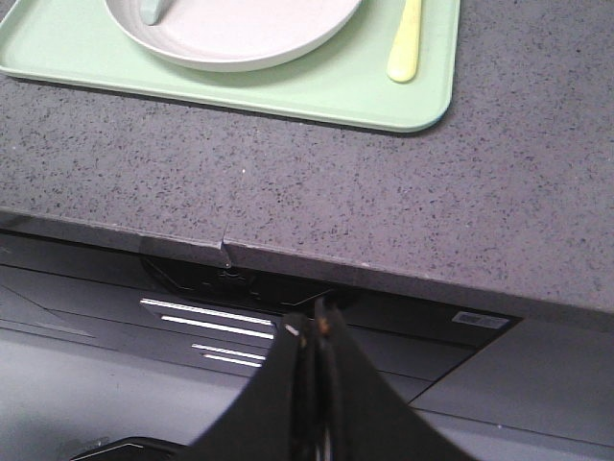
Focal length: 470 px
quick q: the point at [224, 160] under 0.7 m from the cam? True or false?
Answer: True
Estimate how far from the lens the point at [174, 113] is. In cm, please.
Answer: About 36.9 cm
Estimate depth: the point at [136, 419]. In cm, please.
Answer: About 107.9 cm
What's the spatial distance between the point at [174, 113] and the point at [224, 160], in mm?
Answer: About 62 mm
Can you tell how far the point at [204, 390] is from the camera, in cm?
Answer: About 109.8 cm
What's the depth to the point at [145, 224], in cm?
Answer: About 32.7 cm
